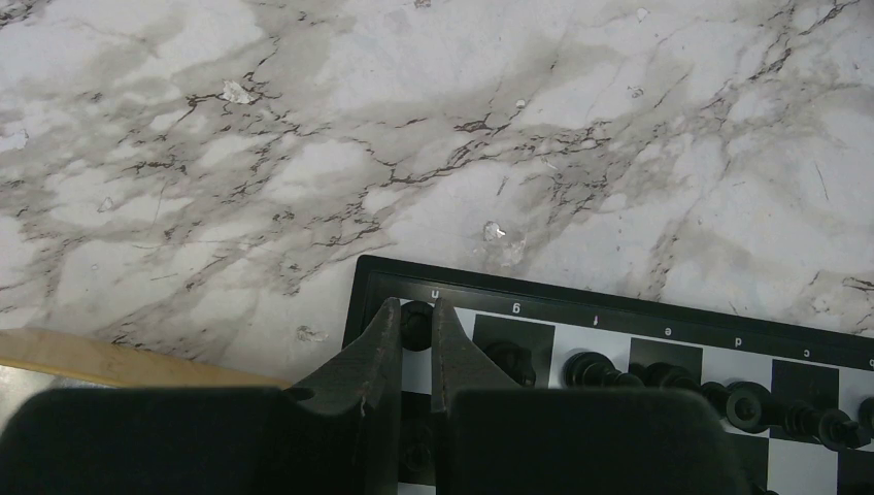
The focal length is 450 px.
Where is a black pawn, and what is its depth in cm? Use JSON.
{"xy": [416, 311], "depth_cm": 16.4}
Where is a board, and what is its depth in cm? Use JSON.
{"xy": [811, 365], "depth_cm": 18.5}
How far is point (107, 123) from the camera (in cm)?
17.5
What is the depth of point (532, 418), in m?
0.033
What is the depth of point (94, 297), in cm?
16.7
